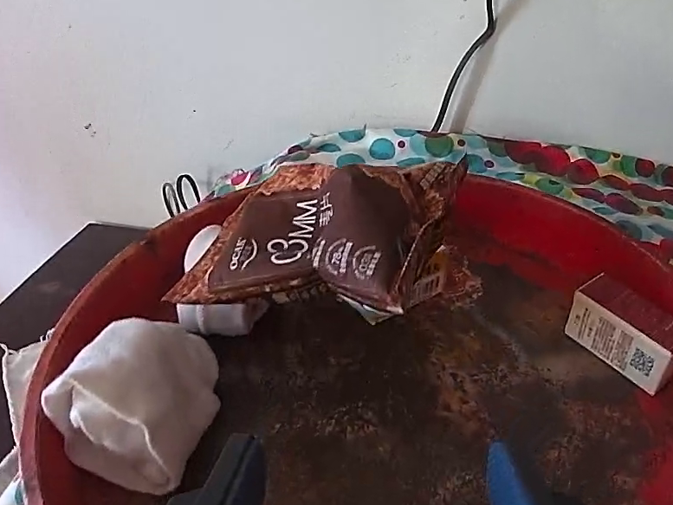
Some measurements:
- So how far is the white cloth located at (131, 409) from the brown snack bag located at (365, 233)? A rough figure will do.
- Roughly 11 cm.
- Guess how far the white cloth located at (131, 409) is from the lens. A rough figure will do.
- Roughly 18 cm.
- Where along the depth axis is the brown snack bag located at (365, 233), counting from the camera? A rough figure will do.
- Roughly 20 cm.
